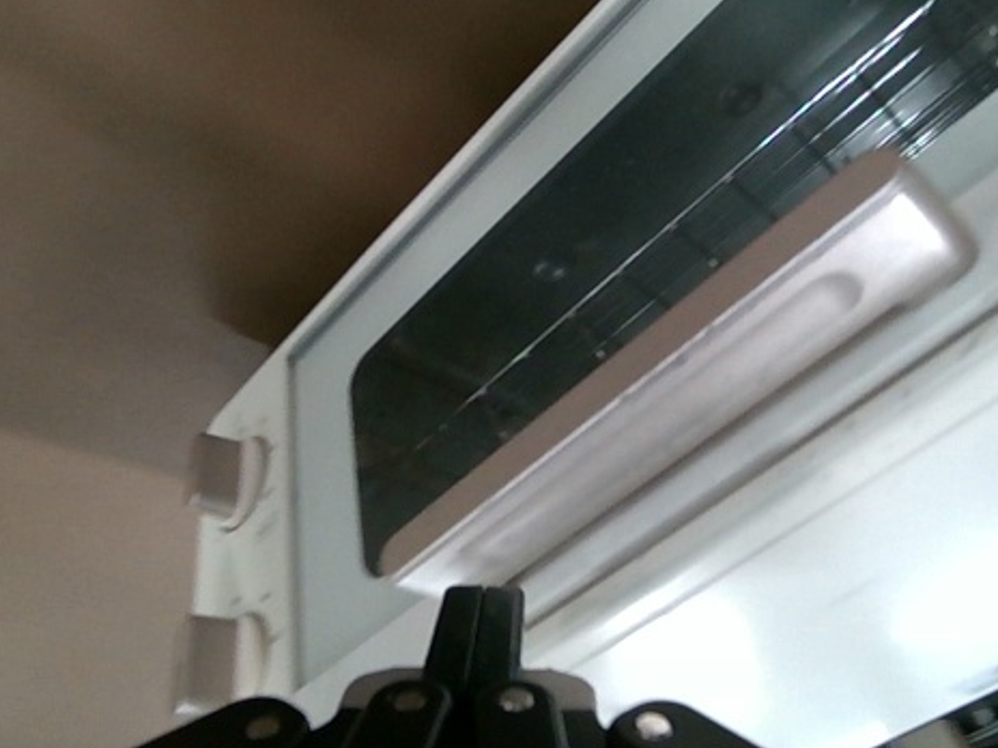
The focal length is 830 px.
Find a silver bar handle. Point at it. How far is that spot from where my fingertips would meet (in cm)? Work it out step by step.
Where the fingertips would meet: pixel (495, 619), depth: about 15.5 cm
Silver bar handle: pixel (710, 366), depth: about 15.0 cm
Ahead = object depth - fingertip depth = 15.0 - 15.5 = -0.5 cm
Right of the fingertips: about 3.9 cm
Down from the fingertips: about -4.7 cm
Straight-line distance = sqrt(ahead^2 + right^2 + down^2) = sqrt((-0.5)^2 + 3.9^2 + (-4.7)^2) = 6.1 cm
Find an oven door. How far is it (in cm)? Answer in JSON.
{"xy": [390, 301], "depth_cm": 29.7}
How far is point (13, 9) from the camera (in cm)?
25.1
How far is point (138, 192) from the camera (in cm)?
30.6
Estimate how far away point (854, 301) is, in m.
0.146
